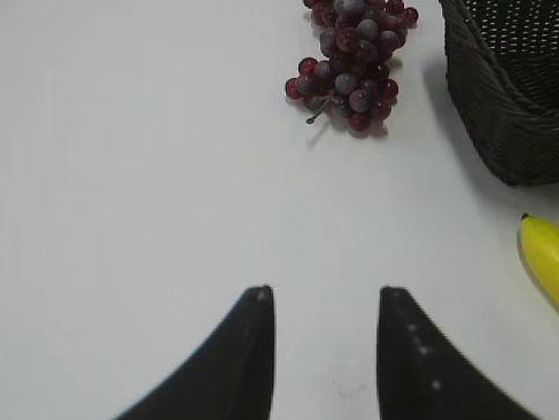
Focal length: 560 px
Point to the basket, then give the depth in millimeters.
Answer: (521, 132), 347 millimetres
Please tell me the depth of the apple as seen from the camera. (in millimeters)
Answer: Not in the image.
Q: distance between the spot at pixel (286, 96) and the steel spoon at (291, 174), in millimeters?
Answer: Not in the image.
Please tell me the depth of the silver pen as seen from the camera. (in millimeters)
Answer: Silver pen not found.
